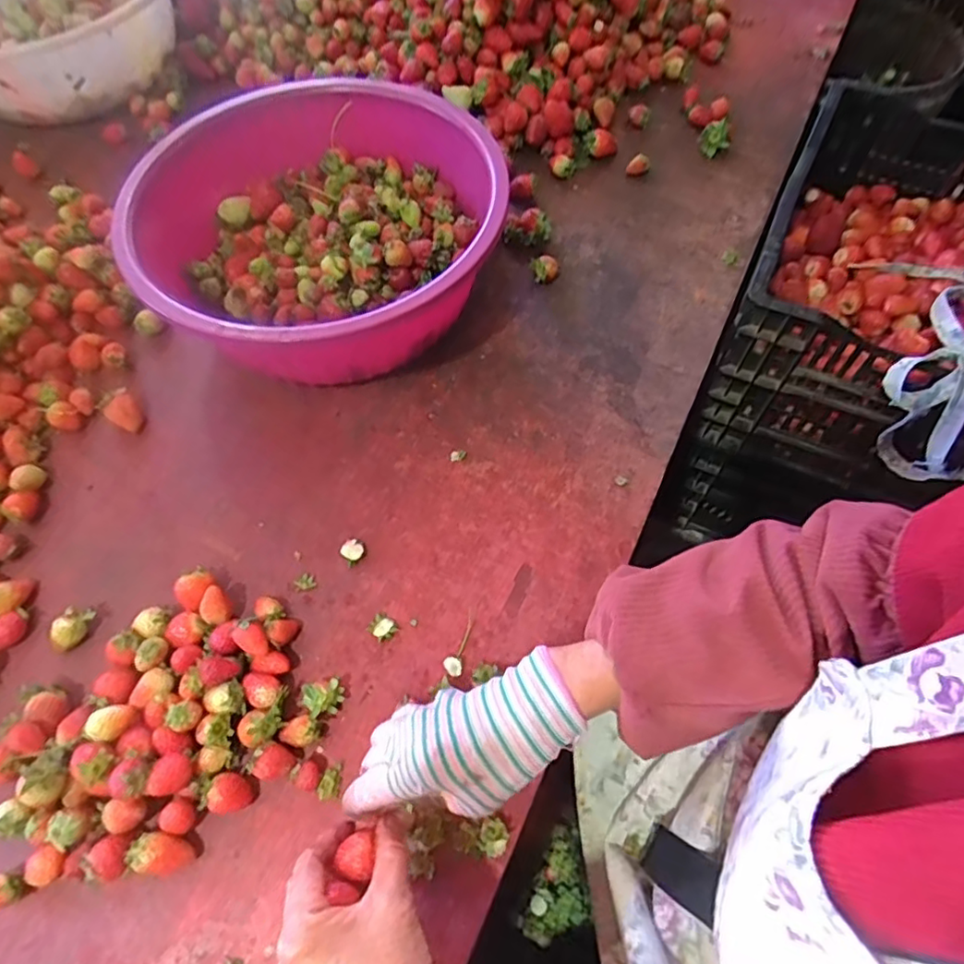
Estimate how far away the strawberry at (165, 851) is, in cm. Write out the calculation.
Opposite edges: (128, 850), (195, 858)
Physical size ≈ 4.3 cm
Apparent size = √((195 − 128)² + (858 − 850)²) = 67 px
Focal length ≈ 610 px
Distance = focal length × physical size / apparent size = 610 × 4.3 / 67 = 39.1 cm
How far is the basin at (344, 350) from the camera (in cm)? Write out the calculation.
Opposite edges: (111, 224), (503, 224)
Physical size ≈ 38.4 cm
Apparent size = 503 − 111 = 392 px
Distance = focal length × physical size / apparent size = 610 × 38.4 / 392 = 59.8 cm
